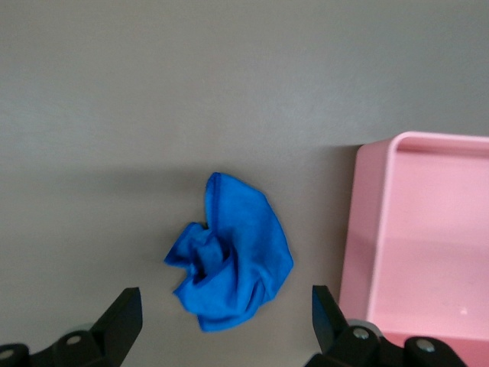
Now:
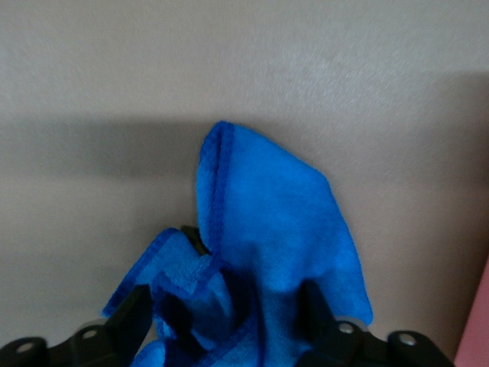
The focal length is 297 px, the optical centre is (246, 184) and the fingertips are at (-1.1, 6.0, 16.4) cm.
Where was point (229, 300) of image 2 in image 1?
[220, 249]
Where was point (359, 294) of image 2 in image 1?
[285, 250]
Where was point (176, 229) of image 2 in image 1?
[196, 222]
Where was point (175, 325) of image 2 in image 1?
[197, 266]
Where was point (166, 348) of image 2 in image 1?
[193, 278]
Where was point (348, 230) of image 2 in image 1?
[277, 219]
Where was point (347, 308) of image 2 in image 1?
[278, 257]
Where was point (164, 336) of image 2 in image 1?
[191, 274]
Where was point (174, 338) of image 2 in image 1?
[197, 273]
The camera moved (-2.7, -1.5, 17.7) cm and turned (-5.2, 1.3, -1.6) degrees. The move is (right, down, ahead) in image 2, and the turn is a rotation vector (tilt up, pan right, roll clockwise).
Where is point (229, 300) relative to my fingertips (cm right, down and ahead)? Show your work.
Match in image 1: (220, 249)
Lens distortion: small
With the camera's turn undone = (220, 249) rotated by (5.2, -1.3, 1.6) degrees = (212, 221)
Shift in y = 221 - 300 = -79 px
Pixels from centre = 221 - 184 = 37 px
Depth = (focal length × move down - pixels from centre × move ahead) / shift = (297 × (-1.5) - 37 × 17.7) / (-79) = (-445.5 - 654.9) / (-79) = -1100.4 / (-79) = 13.9 cm
Right of the camera = (x - centre x) × depth / focal length = (229 - 246) × 13.9 / 297 = -0.8 cm
Down from the camera = (y - centre y) × depth / focal length = (300 - 184) × 13.9 / 297 = 5.4 cm
Offset = (right, down, depth) - fingertips = (-0.8, 5.4, 13.9) - (-1.1, 6.0, 16.4) = (0.3, -0.6, -2.5) cm
Would the fingertips close on that exact spot? yes
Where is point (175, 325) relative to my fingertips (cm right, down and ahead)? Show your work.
Match in image 1: (197, 266)
Lens distortion: small
With the camera's turn undone = (197, 266) rotated by (5.2, -1.3, 1.6) degrees = (189, 236)
Shift in y = 236 - 325 = -89 px
Pixels from centre = 236 - 184 = 52 px
Depth = (focal length × move down - pixels from centre × move ahead) / shift = (297 × (-1.5) - 52 × 17.7) / (-89) = (-445.5 - 920.4) / (-89) = -1365.9 / (-89) = 15.3 cm
Right of the camera = (x - centre x) × depth / focal length = (175 - 246) × 15.3 / 297 = -3.7 cm
Down from the camera = (y - centre y) × depth / focal length = (325 - 184) × 15.3 / 297 = 7.3 cm
Offset = (right, down, depth) - fingertips = (-3.7, 7.3, 15.3) - (-1.1, 6.0, 16.4) = (-2.6, 1.3, -1.1) cm
Would the fingertips close on that exact spot? maybe
